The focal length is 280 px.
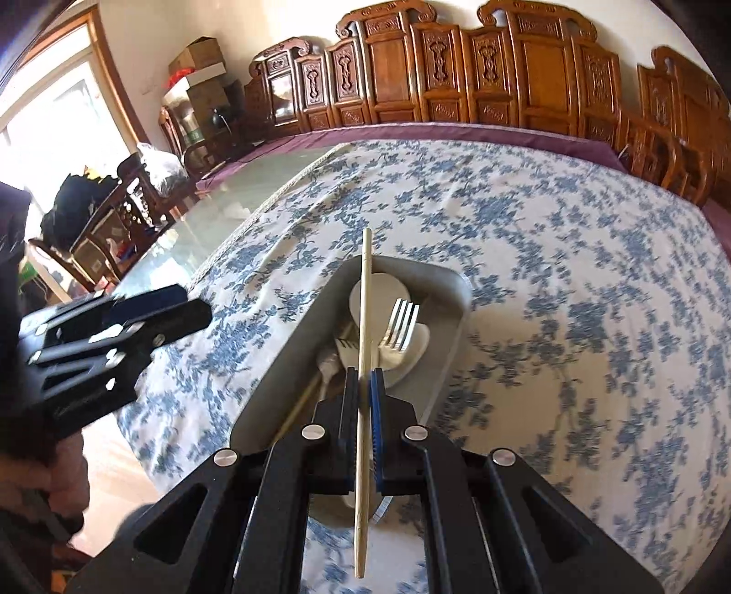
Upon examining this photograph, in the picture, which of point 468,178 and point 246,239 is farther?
point 246,239

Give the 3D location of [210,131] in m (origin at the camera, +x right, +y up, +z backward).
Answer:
(-0.995, 1.151, -1.359)

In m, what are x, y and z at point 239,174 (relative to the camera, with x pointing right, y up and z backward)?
(-0.405, 0.435, -0.777)

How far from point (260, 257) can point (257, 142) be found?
1628mm

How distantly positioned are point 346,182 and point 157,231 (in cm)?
108.1

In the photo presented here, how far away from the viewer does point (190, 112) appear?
4.056 feet

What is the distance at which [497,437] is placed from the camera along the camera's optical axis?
0.596 ft

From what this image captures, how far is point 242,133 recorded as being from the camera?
1.483 meters

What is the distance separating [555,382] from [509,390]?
0.148 ft

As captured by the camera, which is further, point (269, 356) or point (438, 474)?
point (269, 356)

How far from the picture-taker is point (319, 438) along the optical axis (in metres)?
0.076

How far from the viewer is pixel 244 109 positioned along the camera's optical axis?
4.848 ft

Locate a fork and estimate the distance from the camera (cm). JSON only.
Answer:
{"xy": [401, 324], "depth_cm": 22.7}

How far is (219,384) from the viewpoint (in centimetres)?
26.6

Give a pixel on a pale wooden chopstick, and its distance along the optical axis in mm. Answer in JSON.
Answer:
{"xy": [364, 320], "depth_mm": 143}

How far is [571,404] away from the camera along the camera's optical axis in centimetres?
17.6

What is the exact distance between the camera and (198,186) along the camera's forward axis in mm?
1329

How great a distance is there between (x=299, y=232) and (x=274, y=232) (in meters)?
0.058

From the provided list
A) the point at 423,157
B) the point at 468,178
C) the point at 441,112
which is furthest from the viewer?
the point at 441,112

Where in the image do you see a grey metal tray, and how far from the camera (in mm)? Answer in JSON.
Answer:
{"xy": [292, 365], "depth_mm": 226}
